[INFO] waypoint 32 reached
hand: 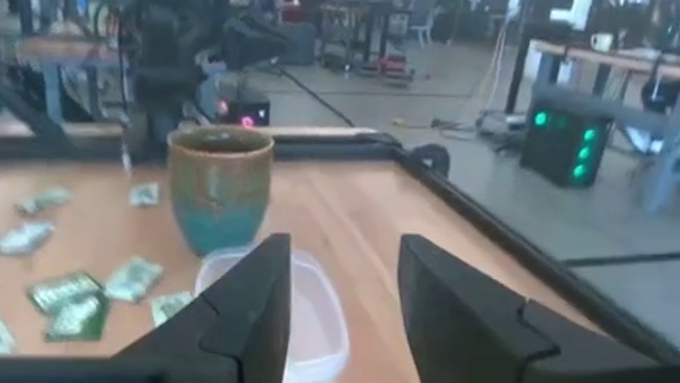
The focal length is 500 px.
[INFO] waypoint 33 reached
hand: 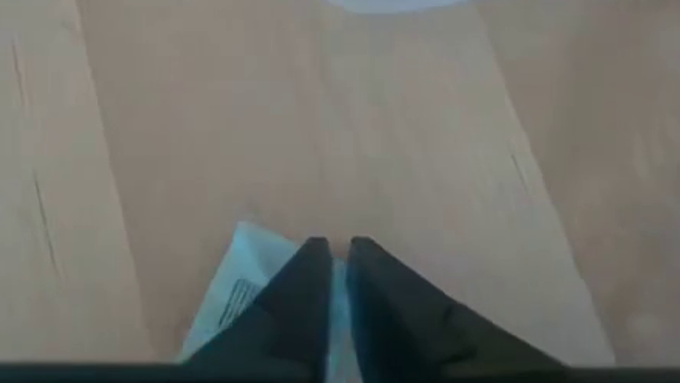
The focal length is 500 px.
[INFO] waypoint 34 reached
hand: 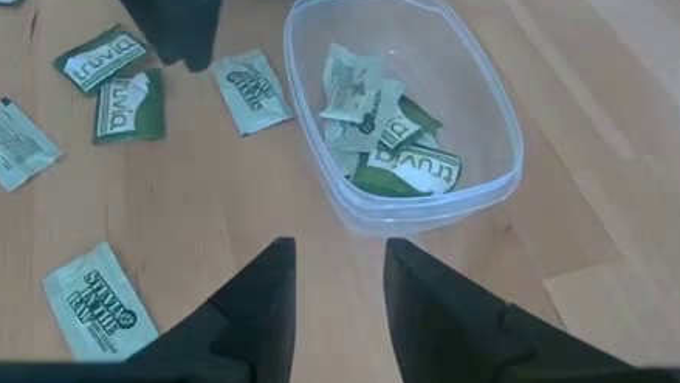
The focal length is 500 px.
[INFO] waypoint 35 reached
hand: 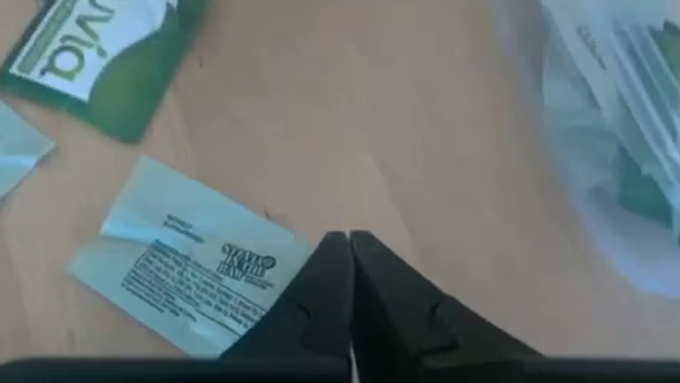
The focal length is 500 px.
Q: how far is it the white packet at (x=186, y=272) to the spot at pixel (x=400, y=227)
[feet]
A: About 0.2 feet.
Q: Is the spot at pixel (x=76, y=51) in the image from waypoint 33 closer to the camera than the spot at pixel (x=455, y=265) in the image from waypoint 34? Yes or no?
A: Yes.
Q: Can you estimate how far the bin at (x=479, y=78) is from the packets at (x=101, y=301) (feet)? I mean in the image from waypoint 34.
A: About 0.7 feet.
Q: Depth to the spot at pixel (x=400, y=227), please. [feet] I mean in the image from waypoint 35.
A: About 0.4 feet.
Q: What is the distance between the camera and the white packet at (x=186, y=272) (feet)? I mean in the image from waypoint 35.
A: About 0.4 feet.
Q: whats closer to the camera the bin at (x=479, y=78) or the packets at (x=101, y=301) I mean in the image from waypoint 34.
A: The packets.
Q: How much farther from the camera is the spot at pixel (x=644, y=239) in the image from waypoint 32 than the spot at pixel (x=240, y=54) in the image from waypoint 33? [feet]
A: 9.1 feet.
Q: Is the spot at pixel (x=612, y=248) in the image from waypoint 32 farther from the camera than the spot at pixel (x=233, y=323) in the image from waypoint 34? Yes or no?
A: Yes.
